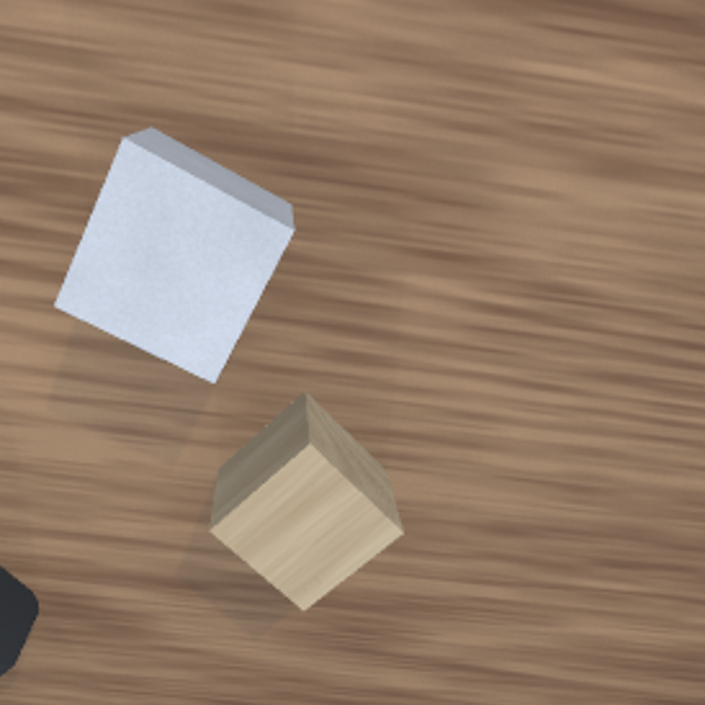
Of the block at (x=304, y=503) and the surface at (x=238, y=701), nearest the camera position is the block at (x=304, y=503).
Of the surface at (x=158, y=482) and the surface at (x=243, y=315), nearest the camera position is the surface at (x=243, y=315).
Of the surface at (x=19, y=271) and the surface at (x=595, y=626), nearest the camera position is the surface at (x=19, y=271).
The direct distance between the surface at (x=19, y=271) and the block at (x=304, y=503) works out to 85 mm.
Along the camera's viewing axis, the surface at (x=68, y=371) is 185 mm out.
